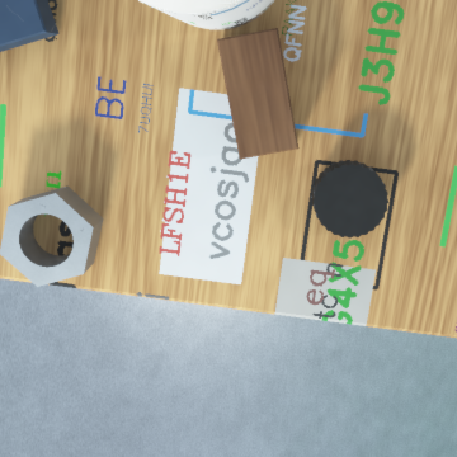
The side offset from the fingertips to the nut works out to 11.7cm to the left.
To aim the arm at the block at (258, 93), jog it 1.1cm to the left and 2.7cm up.
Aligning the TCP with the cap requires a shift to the right.
